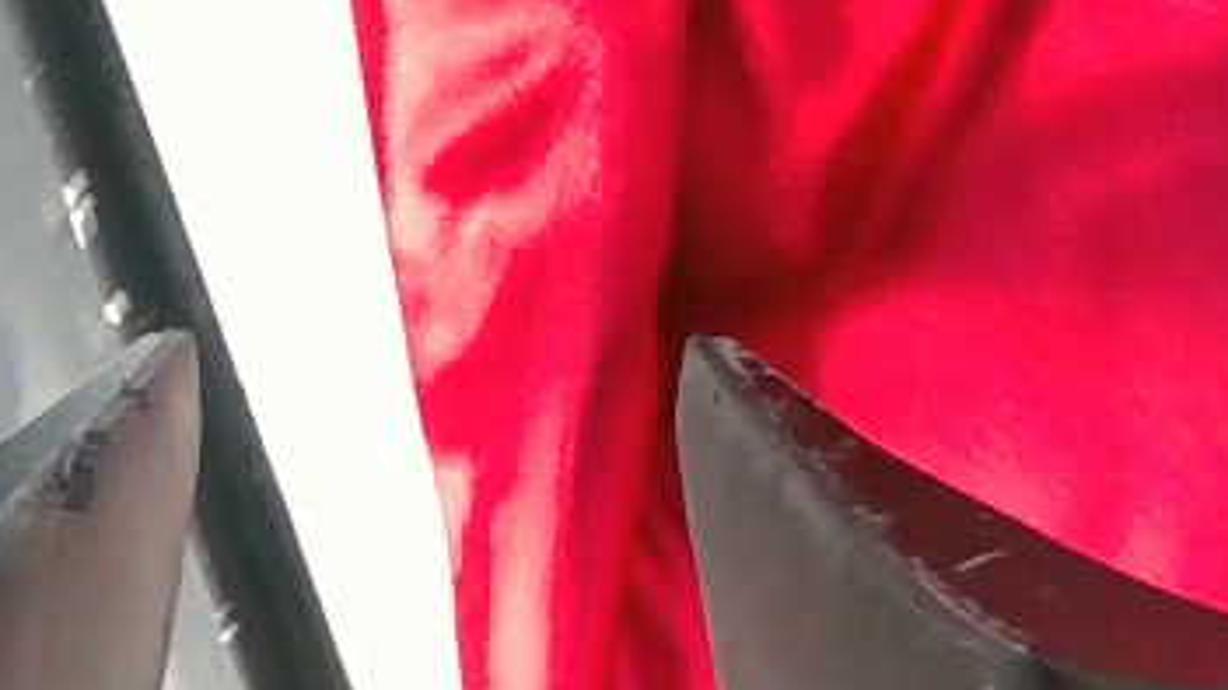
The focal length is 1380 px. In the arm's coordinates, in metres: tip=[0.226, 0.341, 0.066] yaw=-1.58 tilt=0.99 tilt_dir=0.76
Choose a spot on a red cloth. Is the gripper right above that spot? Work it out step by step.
Red cloth: at (1051, 68)
Where the gripper would land: (604, 288)
Offset right in the image ≈ 0.042 m
Offset up in the image ≈ 0.028 m
Image right, in the arm's axes = (cos(yaw), sin(yaw)) = (cos(-1.58), sin(-1.58)) = (-0.009, -1.000)
Image up, in the arm's axes = (-sin(yaw), cos(yaw)) = (1.000, -0.009)
Move = offset right · image right + offset up · image up = 0.042 · (-0.009, -1.000) + 0.028 · (1.000, -0.009) = (0.028, -0.042) m
Target = tip + move = (0.226, 0.341) + (0.028, -0.042) = (0.254, 0.299) m
Length of the move = √(0.028² + (-0.042)²) = 0.050 m
Lined up (within 0.02 m)? 0.050 ≥ 0.02, so no
